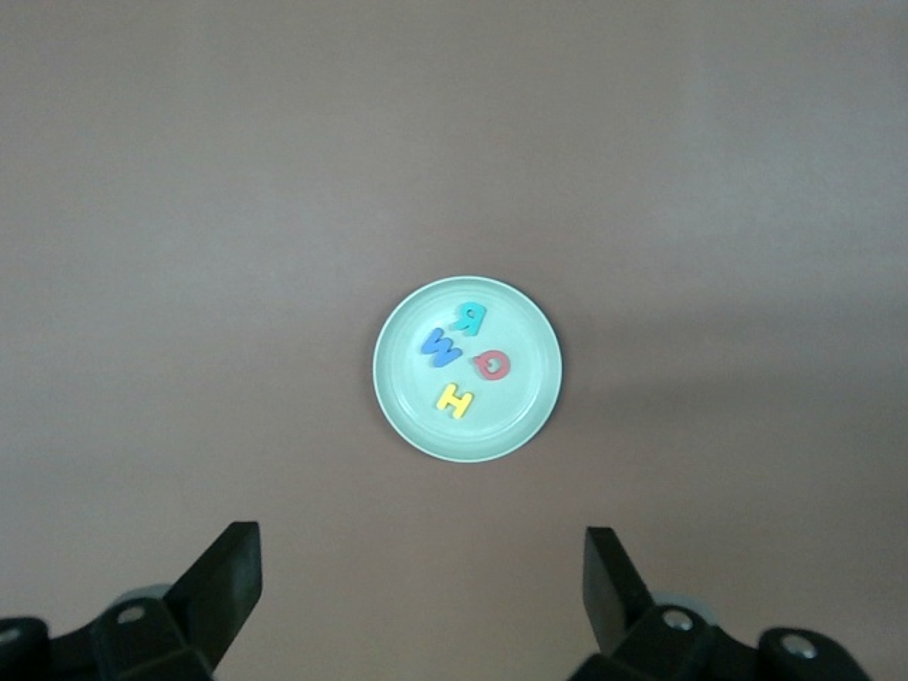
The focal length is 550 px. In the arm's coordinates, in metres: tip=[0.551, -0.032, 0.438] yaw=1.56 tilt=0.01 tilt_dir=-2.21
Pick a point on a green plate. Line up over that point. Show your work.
Green plate: pixel (471, 334)
Where the gripper would land: (453, 370)
Gap right in the picture ≈ 0.021 m
Gap up in the picture ≈ 0.040 m
Picture right, in the arm's axes = (cos(yaw), sin(yaw)) = (cos(1.56), sin(1.56)) = (0.011, 1.000)
Picture up, in the arm's axes = (-sin(yaw), cos(yaw)) = (-1.000, 0.011)
Move = gap right × picture right + gap up × picture up = 0.021 × (0.011, 1.000) + 0.040 × (-1.000, 0.011) = (-0.040, 0.021) m
Target = tip + move = (0.551, -0.032) + (-0.040, 0.021) = (0.511, -0.011) m
Distance to move = √((-0.040)² + 0.021²) = 0.045 m
Lined up before moving (within 0.02 m)? 0.045 ≥ 0.02, so no
